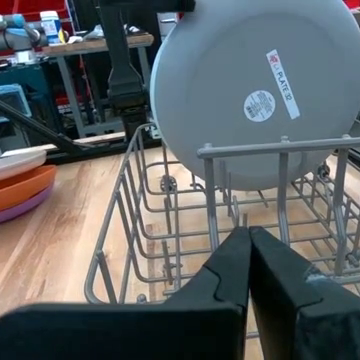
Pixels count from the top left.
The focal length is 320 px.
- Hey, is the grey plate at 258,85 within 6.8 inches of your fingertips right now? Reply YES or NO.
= NO
